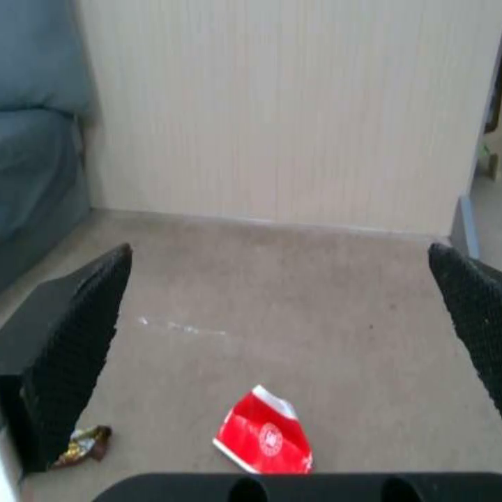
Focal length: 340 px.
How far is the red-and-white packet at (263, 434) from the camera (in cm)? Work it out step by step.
Real size ~ 14.6 cm
Edges: (229, 413), (311, 463)
Apparent size = sqrt((311 - 229)**2 + (463 - 413)**2) = 96 px
Depth = focal length * real size / apparent size = 340 * 14.6 / 96 = 51.7 cm
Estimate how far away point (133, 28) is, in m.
0.956
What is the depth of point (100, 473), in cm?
51.7
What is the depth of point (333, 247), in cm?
101.3
